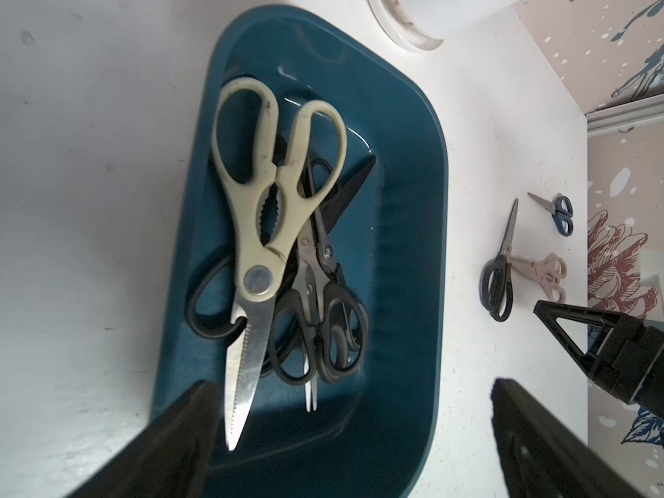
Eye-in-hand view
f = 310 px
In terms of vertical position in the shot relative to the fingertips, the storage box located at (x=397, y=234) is further up.
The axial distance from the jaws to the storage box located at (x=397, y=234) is 6 inches.
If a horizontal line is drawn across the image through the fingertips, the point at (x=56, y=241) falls above it.
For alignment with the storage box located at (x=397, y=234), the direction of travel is right.
